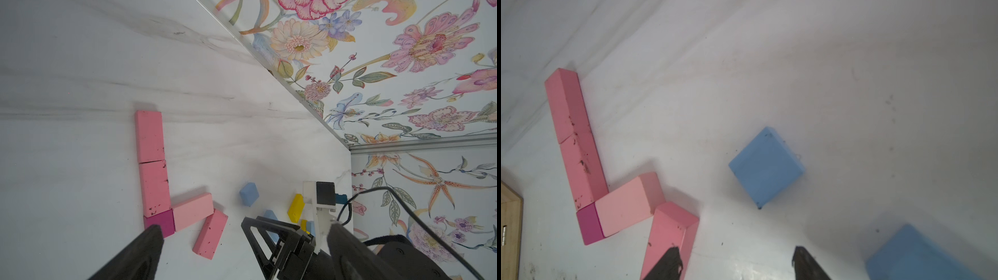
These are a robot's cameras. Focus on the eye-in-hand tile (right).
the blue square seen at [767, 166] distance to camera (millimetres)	101
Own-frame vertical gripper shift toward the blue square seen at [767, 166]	up
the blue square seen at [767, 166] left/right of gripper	right
